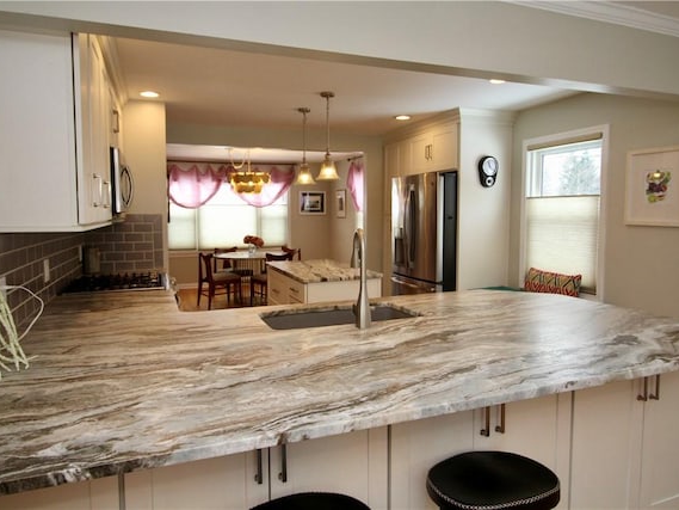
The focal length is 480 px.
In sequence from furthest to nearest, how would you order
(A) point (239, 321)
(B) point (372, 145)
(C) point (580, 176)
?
(B) point (372, 145) → (C) point (580, 176) → (A) point (239, 321)

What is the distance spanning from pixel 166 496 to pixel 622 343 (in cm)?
160

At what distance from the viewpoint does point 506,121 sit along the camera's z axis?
465cm

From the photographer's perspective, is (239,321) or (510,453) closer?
(510,453)

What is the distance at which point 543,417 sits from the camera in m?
1.80

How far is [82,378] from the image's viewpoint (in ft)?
4.39

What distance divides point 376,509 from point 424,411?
55cm

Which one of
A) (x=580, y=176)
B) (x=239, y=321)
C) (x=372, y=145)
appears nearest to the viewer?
(x=239, y=321)

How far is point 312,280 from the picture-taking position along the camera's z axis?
146 inches

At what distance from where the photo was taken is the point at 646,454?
1990 mm

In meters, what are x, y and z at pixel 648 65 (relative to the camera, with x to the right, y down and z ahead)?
(1.63, -1.00, 2.59)

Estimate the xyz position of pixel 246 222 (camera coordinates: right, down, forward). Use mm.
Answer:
(-1743, -603, 8996)

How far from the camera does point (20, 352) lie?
4.57 ft

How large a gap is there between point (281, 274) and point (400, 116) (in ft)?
6.39

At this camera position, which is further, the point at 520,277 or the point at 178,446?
the point at 520,277

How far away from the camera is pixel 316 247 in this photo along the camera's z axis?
9469mm

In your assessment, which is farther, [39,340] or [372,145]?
[372,145]

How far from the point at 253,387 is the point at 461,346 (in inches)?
30.5

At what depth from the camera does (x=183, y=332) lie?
6.02 feet

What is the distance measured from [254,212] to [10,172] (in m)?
7.50

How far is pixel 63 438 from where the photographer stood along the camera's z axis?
1.00 metres

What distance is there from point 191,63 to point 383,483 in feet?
8.93

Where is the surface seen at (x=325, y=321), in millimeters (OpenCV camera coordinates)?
(-71, 328, 2368)
